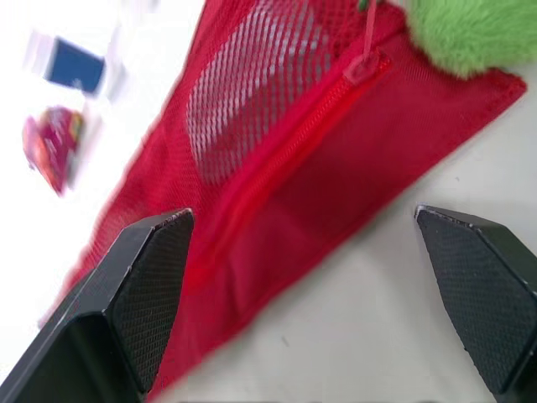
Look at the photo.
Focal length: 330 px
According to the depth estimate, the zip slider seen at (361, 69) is 9.7 cm from the camera.
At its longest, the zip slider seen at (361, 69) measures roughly 1.2 cm.
